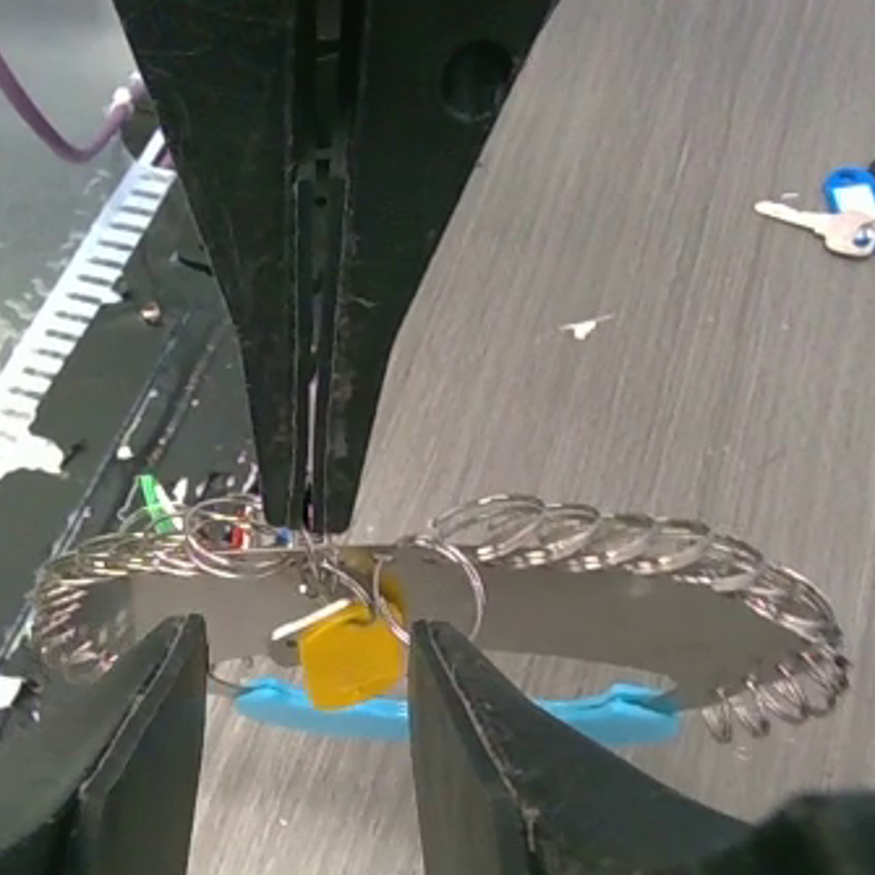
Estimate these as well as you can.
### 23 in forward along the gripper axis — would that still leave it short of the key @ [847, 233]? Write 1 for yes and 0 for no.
0

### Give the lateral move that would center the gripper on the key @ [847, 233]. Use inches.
right: 9.1 in

